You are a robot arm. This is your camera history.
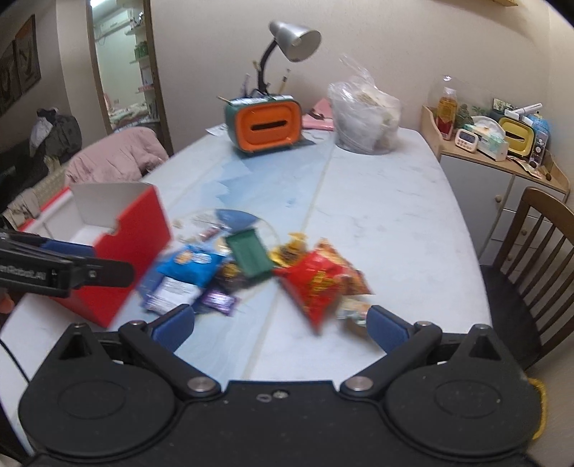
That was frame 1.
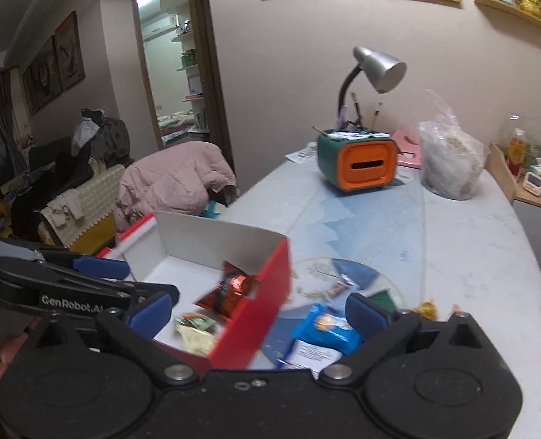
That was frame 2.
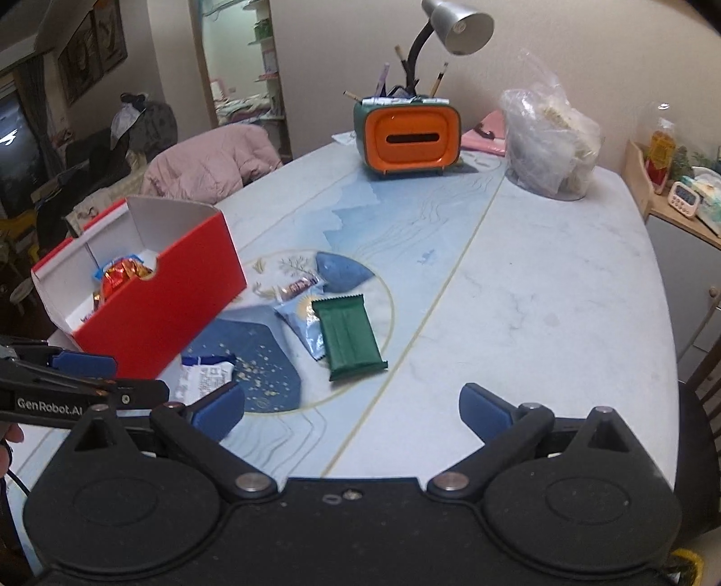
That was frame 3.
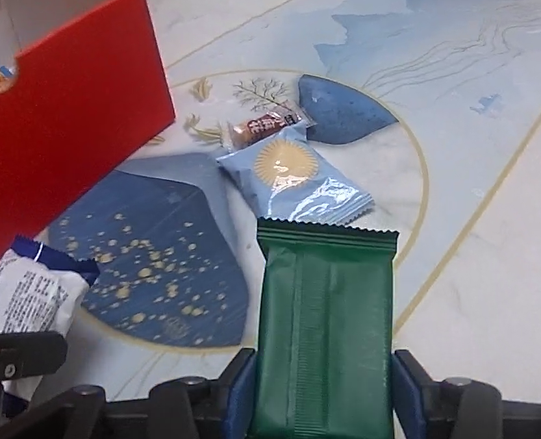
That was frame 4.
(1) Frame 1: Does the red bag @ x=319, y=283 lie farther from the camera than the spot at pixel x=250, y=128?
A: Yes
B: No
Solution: B
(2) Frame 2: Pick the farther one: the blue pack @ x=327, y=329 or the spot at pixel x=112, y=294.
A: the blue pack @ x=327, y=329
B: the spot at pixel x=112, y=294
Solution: A
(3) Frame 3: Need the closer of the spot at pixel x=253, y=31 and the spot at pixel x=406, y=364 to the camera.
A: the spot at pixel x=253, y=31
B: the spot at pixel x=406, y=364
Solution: B
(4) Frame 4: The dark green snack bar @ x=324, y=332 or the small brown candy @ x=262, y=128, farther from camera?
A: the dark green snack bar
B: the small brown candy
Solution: B
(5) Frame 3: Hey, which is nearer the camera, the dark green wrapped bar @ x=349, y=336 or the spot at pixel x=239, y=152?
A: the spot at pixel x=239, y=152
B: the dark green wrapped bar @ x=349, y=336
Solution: B
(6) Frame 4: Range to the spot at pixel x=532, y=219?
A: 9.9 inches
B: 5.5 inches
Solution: A
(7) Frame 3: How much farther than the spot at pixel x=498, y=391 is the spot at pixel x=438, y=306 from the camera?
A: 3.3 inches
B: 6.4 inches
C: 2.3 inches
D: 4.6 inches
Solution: A
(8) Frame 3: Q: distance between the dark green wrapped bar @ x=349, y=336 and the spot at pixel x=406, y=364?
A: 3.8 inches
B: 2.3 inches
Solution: B
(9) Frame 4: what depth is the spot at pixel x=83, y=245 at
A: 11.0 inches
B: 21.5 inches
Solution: A
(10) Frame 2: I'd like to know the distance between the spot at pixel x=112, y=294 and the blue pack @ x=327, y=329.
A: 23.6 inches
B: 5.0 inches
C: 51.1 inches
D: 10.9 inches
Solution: D
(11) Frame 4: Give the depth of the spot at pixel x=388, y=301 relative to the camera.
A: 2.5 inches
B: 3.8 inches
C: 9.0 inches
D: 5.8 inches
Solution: D
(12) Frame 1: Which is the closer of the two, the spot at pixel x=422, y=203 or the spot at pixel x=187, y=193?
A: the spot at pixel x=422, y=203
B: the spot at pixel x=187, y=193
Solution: A
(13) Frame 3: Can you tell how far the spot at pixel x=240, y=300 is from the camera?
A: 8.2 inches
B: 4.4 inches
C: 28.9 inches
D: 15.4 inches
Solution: D
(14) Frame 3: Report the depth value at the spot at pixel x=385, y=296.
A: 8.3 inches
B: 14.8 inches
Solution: B
